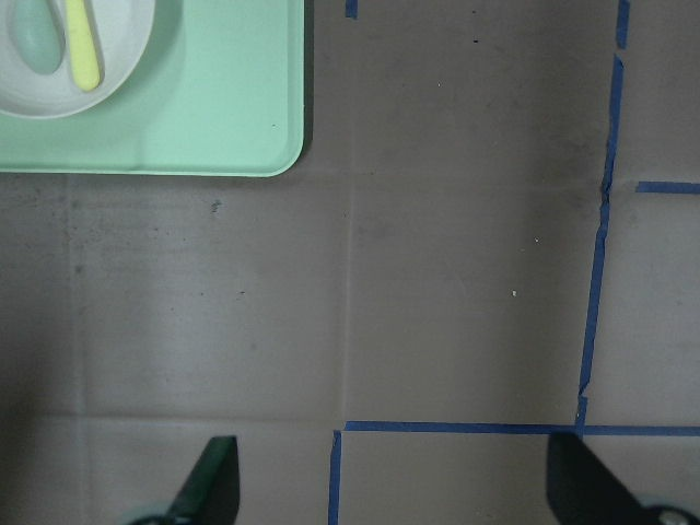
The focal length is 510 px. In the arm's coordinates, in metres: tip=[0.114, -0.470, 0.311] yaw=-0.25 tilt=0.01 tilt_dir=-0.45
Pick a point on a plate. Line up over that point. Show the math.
Plate: at (123, 22)
Where the gripper would land: (362, 292)
Gap right in the image ≈ -0.200 m
Gap up in the image ≈ 0.240 m
Image right, in the arm's axes = (cos(yaw), sin(yaw)) = (cos(-0.25), sin(-0.25)) = (0.969, -0.247)
Image up, in the arm's axes = (-sin(yaw), cos(yaw)) = (0.247, 0.969)
Move = gap right · image right + gap up · image up = -0.200 · (0.969, -0.247) + 0.240 · (0.247, 0.969) = (-0.135, 0.282) m
Target = tip + move = (0.114, -0.470) + (-0.135, 0.282) = (-0.021, -0.188) m
Length of the move = √((-0.135)² + 0.282²) = 0.313 m
Lined up before the move (within 0.02 m)? 0.313 ≥ 0.02, so no
